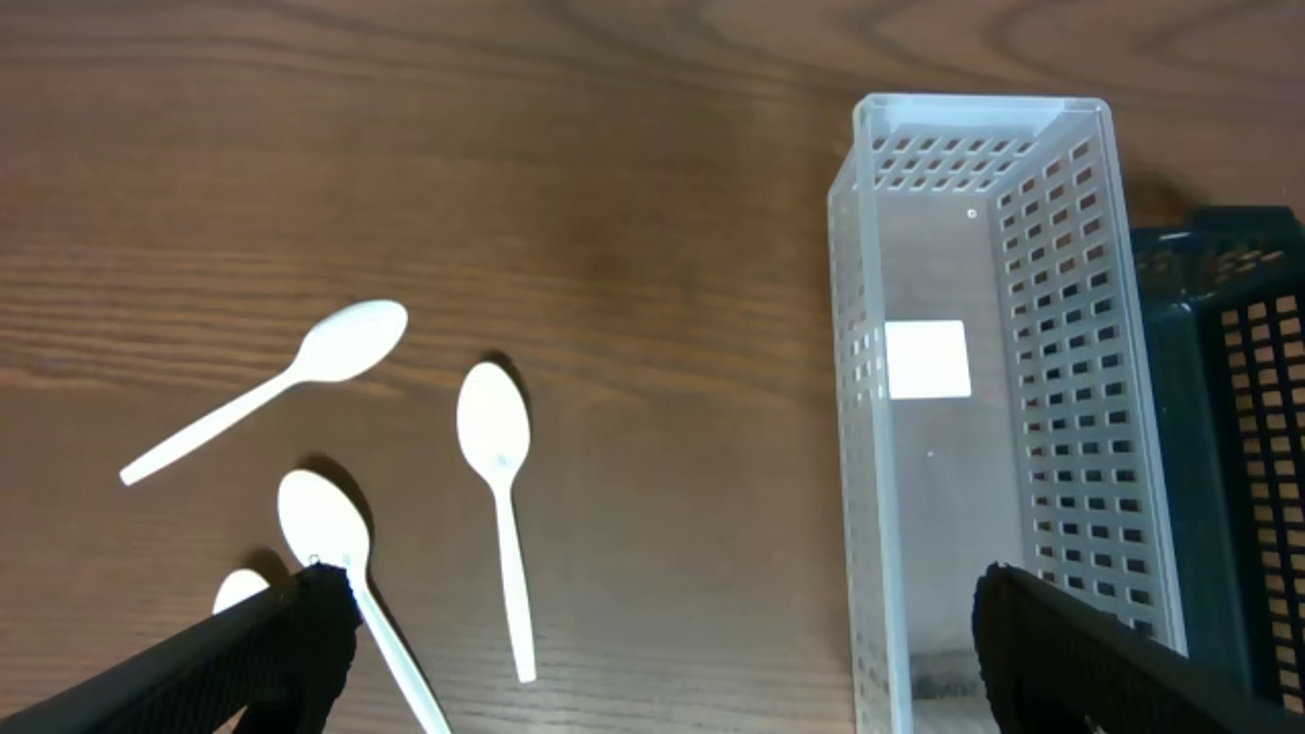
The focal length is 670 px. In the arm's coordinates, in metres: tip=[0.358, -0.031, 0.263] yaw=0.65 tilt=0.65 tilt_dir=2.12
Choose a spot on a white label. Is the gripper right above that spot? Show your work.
White label: at (928, 357)
Going straight down, the gripper lands at: (619, 524)
Error right in the image ≈ 0.180 m
Error up in the image ≈ 0.096 m
Image right, in the arm's axes = (cos(yaw), sin(yaw)) = (cos(0.65), sin(0.65)) = (0.796, 0.605)
Image up, in the arm's axes = (-sin(yaw), cos(yaw)) = (-0.605, 0.796)
Move = error right * image right + error up * image up = 0.180 * (0.796, 0.605) + 0.096 * (-0.605, 0.796) = (0.085, 0.185) m
New position = tip + move = (0.358, -0.031) + (0.085, 0.185) = (0.443, 0.154) m
Length of the move = sqrt(0.085^2 + 0.185^2) = 0.204 m
Lined up (within 0.02 m)? 0.204 >= 0.02, so no
